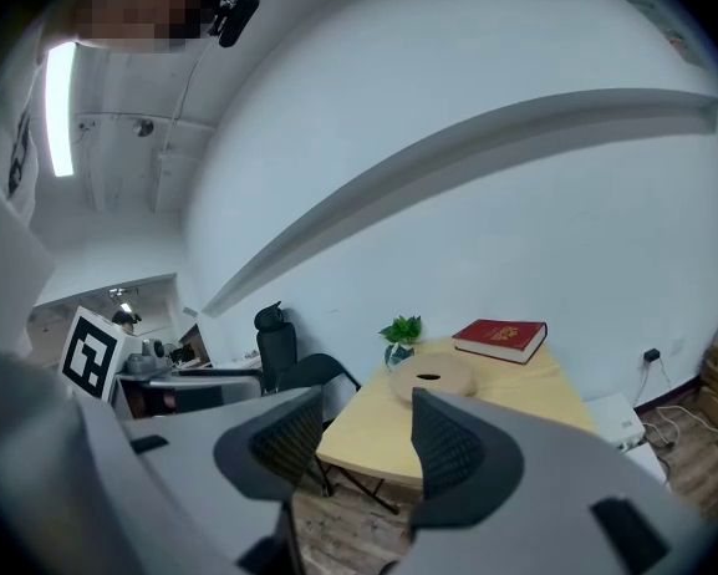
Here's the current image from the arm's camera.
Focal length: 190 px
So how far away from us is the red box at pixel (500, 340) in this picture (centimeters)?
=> 47.2 centimeters
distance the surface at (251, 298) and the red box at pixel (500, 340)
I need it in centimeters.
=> 176.0 centimeters
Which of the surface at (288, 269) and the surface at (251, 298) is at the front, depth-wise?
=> The surface at (288, 269)
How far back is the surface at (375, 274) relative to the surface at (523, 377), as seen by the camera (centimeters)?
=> 55.8 centimeters
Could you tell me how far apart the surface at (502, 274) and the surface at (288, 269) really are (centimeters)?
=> 118.8 centimeters
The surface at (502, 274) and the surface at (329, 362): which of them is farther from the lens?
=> The surface at (329, 362)
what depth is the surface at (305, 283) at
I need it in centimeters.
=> 115.3 centimeters
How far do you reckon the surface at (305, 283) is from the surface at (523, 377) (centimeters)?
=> 112.5 centimeters
